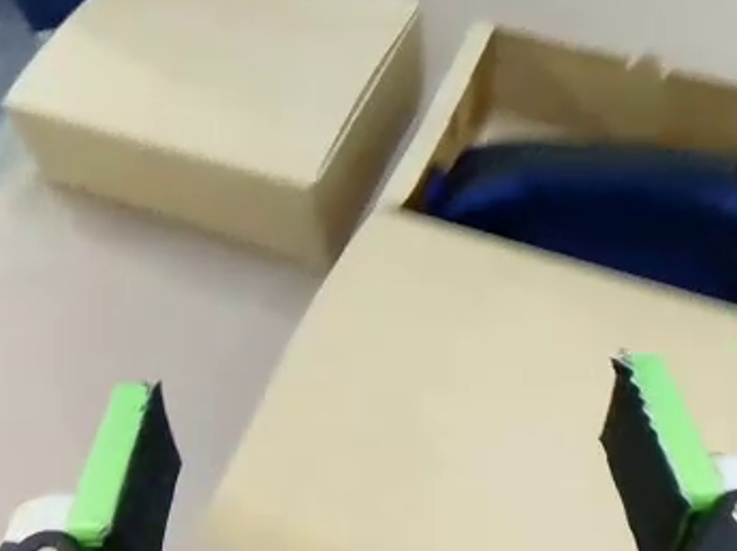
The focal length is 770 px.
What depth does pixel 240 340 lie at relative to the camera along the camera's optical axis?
1.539 feet

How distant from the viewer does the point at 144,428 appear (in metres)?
0.118

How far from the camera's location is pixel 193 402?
0.447 meters

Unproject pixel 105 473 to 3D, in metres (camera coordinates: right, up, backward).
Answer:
(-0.038, -0.030, -0.107)

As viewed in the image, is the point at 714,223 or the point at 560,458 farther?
the point at 714,223

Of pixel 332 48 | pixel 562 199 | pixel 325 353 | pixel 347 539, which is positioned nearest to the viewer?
pixel 347 539

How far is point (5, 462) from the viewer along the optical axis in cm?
42.9

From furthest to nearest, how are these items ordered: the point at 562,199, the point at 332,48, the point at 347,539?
the point at 332,48
the point at 562,199
the point at 347,539

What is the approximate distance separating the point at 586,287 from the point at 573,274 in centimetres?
1.0

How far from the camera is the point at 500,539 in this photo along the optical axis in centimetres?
28.2

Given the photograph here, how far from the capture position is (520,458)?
30.7 centimetres

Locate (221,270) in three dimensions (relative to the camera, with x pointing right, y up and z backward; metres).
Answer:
(-0.096, 0.003, -0.498)

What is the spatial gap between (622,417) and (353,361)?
218 mm

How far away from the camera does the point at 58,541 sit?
92 millimetres

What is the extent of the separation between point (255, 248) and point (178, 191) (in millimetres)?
63

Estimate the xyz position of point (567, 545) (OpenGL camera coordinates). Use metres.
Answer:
(0.075, -0.104, -0.277)

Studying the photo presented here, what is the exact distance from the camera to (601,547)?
0.274 metres

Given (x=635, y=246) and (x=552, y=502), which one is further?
(x=635, y=246)

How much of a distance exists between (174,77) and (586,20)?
0.357m

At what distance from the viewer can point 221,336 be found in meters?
0.471

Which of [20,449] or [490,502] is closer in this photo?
[490,502]

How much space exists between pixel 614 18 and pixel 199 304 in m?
0.424

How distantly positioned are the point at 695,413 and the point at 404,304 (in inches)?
5.61
